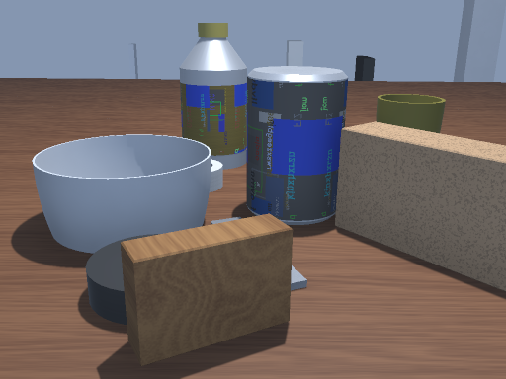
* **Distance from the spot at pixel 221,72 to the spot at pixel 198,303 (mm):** 304
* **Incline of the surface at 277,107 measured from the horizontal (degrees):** 90
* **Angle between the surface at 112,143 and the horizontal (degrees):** 89
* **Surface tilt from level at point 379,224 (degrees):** 90
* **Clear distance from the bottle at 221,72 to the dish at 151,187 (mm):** 86
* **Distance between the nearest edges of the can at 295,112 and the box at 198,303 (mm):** 106
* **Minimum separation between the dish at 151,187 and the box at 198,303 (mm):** 84
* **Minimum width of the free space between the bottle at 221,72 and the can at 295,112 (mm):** 90
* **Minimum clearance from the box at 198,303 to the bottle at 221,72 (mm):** 255
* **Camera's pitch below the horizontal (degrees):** 19
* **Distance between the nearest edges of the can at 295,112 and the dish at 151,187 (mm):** 29
